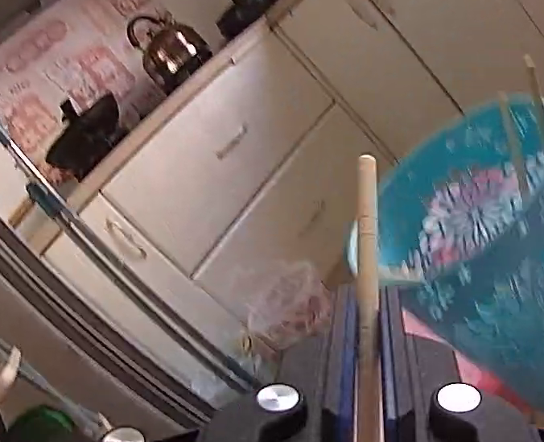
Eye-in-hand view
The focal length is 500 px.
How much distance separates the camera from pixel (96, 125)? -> Roughly 4.5 feet.
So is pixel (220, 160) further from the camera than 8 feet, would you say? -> No.
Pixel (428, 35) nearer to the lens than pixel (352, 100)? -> Yes.
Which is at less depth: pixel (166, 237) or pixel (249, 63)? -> Pixel (166, 237).
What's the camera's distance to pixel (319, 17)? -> Roughly 4.8 feet.
